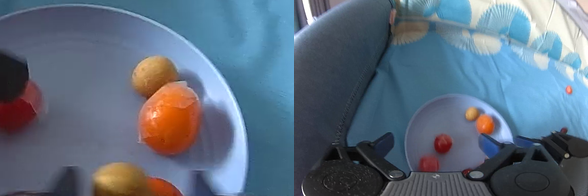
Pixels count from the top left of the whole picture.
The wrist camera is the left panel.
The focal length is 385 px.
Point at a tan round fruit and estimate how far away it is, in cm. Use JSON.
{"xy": [153, 75], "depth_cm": 23.3}
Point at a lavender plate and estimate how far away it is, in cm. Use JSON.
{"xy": [98, 37], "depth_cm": 25.9}
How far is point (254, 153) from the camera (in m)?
0.229
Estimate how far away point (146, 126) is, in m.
0.211
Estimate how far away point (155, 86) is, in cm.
23.3
